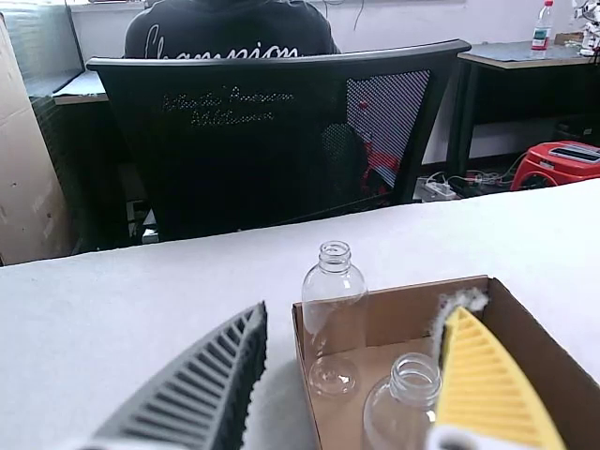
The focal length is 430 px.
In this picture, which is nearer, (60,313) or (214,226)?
(60,313)

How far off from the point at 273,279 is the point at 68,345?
216 millimetres

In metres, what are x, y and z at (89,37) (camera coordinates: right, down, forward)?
(-0.796, -0.724, 1.675)

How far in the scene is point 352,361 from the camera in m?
0.328

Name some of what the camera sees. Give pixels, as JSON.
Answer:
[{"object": "black chair", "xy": [272, 131]}]

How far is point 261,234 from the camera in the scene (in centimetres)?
57.3

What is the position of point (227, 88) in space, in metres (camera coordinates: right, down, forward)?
(-0.091, -0.186, 0.593)

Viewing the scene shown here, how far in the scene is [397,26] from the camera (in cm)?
182.5

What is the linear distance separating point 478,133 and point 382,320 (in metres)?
1.968

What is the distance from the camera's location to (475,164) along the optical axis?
2.150 m

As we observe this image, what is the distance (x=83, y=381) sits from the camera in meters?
0.380

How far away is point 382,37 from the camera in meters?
1.836

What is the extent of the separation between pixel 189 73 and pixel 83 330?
34.8cm

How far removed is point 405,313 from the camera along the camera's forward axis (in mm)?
366

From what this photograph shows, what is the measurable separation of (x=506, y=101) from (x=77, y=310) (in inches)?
81.86

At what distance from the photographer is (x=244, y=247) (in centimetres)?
55.3
